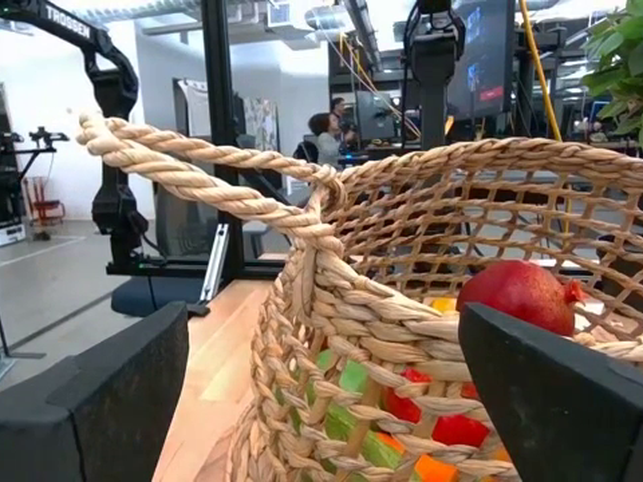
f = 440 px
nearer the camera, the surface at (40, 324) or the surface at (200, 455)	surface at (200, 455)
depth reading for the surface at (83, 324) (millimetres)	2549
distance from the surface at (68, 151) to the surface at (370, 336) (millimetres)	5386
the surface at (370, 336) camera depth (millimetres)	168
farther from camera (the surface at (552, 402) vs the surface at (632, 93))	surface at (632, 93)
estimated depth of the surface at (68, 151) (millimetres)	4632
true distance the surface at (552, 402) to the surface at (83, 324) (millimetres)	2930
